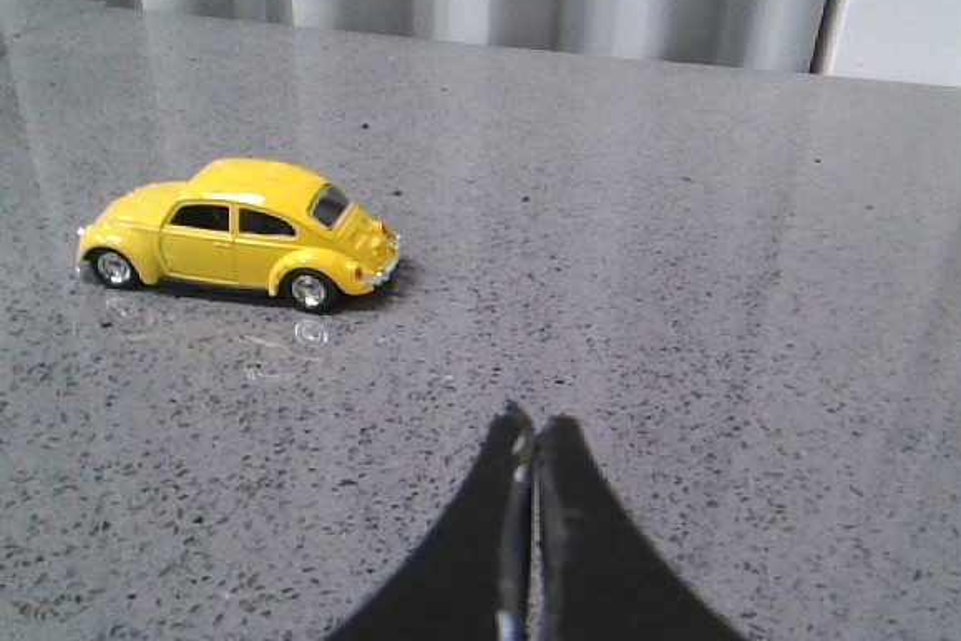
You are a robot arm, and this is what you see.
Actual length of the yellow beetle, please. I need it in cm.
About 10.2 cm, I think.
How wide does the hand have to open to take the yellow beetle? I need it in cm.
Probably around 4.7 cm.
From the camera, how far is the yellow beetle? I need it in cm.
Roughly 27.3 cm.
